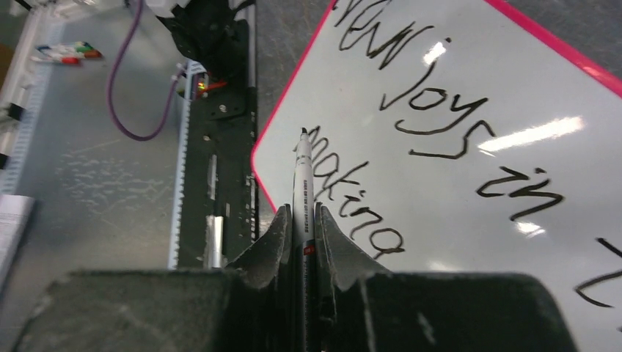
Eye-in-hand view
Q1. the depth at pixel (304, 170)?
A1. about 16.1 centimetres

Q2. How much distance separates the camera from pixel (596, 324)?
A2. about 17.6 centimetres

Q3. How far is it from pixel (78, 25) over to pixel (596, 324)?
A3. about 96.0 centimetres

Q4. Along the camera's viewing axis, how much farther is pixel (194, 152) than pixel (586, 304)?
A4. about 31.4 centimetres

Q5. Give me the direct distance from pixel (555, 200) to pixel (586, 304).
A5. about 6.0 centimetres

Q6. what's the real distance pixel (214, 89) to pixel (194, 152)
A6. about 11.3 centimetres

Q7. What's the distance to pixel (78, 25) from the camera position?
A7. about 70.7 centimetres

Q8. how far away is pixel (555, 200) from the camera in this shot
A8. about 18.6 centimetres

